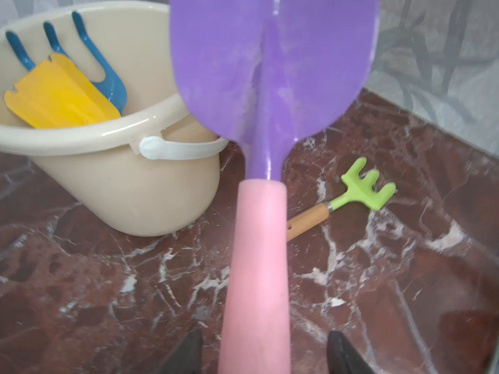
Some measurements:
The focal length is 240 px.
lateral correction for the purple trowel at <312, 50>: Right
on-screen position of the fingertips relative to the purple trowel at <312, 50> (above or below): Below
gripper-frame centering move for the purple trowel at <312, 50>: Right: 0.018 meters, up: 0.097 meters
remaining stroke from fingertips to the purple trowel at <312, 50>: 0.038 meters
